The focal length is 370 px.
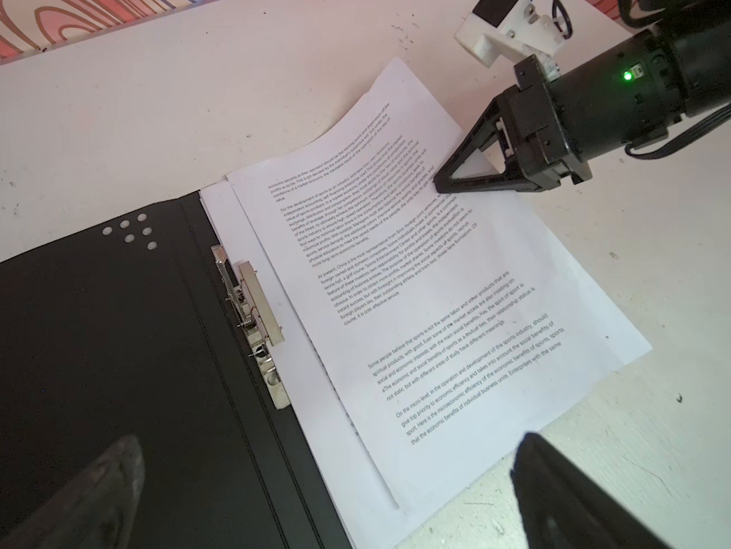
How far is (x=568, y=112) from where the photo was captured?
25.9cm

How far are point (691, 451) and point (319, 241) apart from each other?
328mm

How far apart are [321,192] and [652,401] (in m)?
0.322

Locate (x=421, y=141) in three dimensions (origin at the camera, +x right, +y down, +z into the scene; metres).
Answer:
(0.059, -0.136, 0.407)

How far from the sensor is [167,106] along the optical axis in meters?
0.379

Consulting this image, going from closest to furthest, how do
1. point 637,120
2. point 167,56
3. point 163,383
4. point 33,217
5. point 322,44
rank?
point 637,120 → point 163,383 → point 33,217 → point 167,56 → point 322,44

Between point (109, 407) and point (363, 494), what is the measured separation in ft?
0.622

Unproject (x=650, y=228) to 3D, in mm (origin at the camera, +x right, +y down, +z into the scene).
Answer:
(284, -45, 409)

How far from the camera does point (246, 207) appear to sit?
13.46 inches

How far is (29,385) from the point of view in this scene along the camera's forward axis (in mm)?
253

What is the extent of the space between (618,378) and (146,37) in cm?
59.3

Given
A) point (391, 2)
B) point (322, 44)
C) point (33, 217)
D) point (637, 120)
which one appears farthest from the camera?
point (391, 2)

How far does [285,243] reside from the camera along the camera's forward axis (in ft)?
1.091

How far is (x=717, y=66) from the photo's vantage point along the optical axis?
222 millimetres

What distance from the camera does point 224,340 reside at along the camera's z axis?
0.291 meters

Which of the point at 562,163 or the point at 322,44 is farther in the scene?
the point at 322,44

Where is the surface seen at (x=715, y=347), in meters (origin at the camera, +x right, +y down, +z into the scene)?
(0.301, 0.057, 0.364)

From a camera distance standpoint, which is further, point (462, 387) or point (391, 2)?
point (391, 2)

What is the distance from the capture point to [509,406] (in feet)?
1.019

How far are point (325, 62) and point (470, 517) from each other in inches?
17.59

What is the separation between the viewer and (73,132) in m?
0.347

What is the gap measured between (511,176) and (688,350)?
0.221m

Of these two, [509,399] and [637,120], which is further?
[509,399]
